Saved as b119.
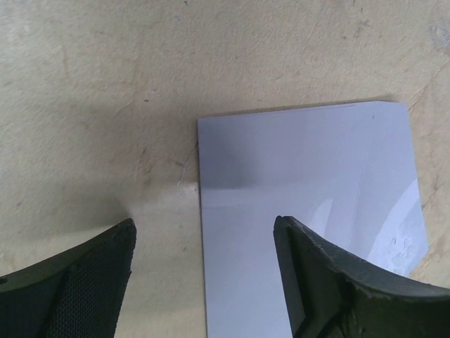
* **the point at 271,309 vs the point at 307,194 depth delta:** 3.3 centimetres
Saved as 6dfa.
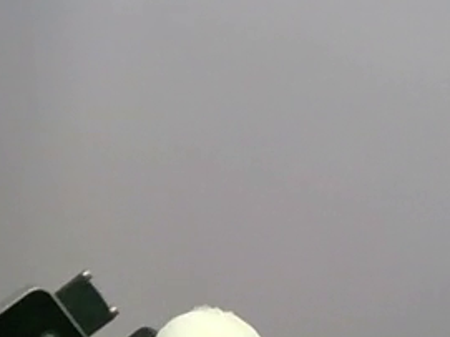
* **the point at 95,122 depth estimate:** 76.1 centimetres
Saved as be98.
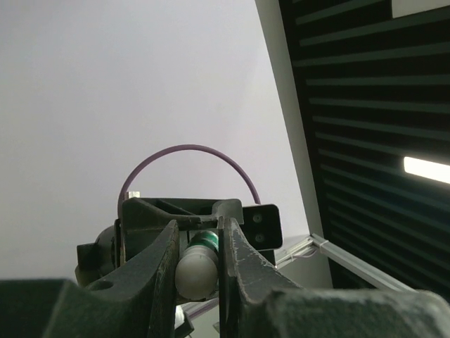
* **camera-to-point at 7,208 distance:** 64.1 centimetres
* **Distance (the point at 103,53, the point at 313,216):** 273.7 centimetres
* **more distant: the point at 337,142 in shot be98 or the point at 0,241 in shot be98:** the point at 337,142 in shot be98
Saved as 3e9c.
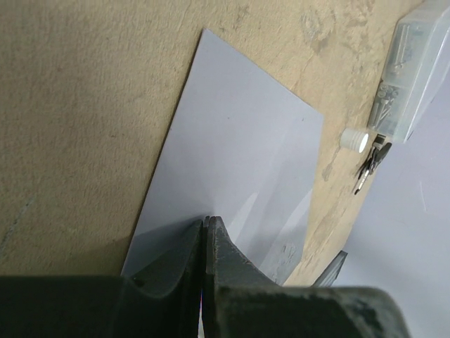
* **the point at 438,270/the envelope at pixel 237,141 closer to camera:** the envelope at pixel 237,141
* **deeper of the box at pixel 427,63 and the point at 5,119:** the box at pixel 427,63
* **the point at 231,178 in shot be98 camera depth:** 83.7 centimetres
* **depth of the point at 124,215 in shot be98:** 20.0 centimetres
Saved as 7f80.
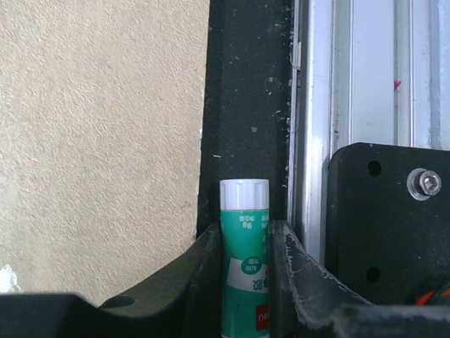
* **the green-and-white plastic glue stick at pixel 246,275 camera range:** 13.4 centimetres
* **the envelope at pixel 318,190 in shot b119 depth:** 19.3 centimetres
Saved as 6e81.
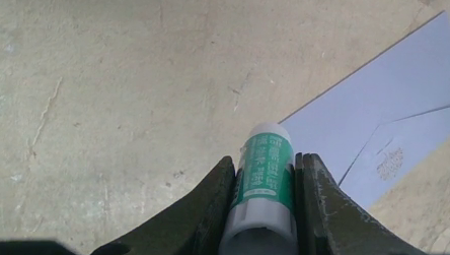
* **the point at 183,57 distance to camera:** 26.1 centimetres
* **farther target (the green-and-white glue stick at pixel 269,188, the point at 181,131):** the point at 181,131
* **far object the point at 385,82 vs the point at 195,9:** the point at 385,82
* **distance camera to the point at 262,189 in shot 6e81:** 11.7 centimetres
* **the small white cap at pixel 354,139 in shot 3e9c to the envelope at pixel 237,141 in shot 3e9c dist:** 18.7 centimetres
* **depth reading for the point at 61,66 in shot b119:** 11.8 centimetres
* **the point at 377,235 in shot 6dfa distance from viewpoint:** 71.0 centimetres
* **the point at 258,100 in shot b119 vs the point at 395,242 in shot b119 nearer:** the point at 258,100 in shot b119
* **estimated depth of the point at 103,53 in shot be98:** 65.8 centimetres
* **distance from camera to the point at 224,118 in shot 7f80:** 14.3 centimetres
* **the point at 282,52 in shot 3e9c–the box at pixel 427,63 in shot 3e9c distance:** 22.9 centimetres
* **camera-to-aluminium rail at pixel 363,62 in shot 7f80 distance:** 14.8 centimetres
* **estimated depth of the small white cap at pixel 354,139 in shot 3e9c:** 29.1 centimetres
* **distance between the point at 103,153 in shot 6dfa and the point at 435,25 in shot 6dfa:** 35.6 centimetres
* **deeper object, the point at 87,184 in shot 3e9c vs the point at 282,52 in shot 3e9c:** the point at 282,52 in shot 3e9c
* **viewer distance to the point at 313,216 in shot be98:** 303.2 centimetres
